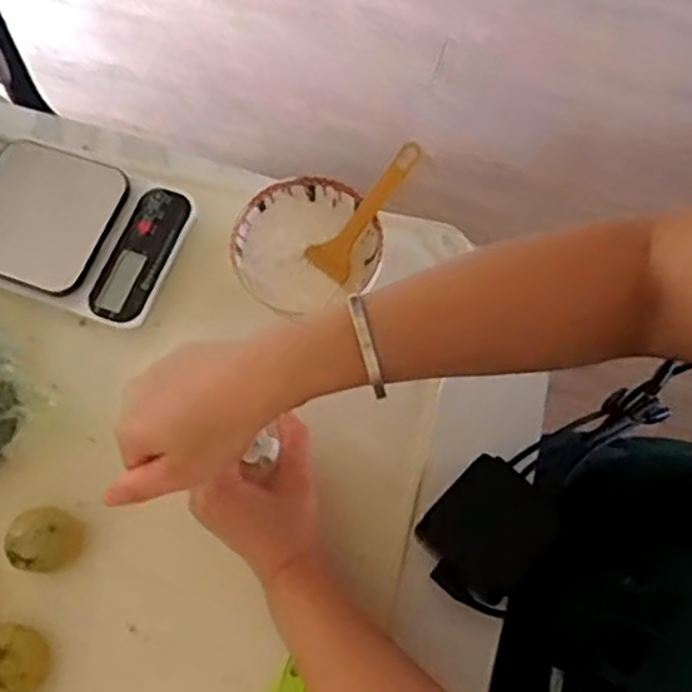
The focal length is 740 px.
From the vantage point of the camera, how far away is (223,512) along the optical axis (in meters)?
0.495

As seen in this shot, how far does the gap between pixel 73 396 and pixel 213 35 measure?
4.009 ft

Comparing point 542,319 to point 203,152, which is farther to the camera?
point 203,152

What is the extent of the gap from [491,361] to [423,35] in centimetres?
137.8

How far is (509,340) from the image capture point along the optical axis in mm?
400

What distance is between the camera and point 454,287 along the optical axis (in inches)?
15.43

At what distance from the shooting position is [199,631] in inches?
21.64

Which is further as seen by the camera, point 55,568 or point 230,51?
point 230,51

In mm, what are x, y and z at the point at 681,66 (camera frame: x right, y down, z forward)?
(698, -581, 1548)

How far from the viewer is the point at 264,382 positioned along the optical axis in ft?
1.298

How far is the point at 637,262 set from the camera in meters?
0.377

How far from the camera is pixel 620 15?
5.197ft

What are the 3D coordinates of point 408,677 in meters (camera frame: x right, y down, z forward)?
(0.036, 0.192, 0.432)

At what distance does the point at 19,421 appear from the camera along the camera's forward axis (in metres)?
0.548

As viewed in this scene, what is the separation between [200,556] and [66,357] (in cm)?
19.4

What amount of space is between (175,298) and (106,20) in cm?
128.3

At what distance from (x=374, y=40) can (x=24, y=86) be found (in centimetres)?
81.2

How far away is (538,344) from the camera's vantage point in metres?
0.399

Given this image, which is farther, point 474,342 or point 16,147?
point 16,147

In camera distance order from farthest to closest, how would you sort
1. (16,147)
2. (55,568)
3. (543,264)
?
(16,147) > (55,568) > (543,264)

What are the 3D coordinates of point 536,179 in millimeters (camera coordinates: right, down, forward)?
(396, -347, 1549)

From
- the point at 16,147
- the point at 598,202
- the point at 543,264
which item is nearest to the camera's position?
the point at 543,264

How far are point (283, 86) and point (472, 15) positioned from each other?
42.1 centimetres
